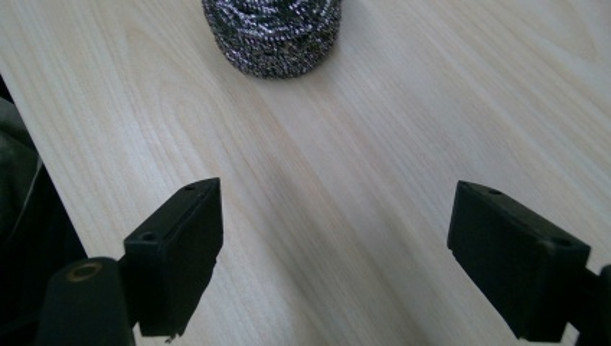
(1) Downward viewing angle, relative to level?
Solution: ~78 degrees
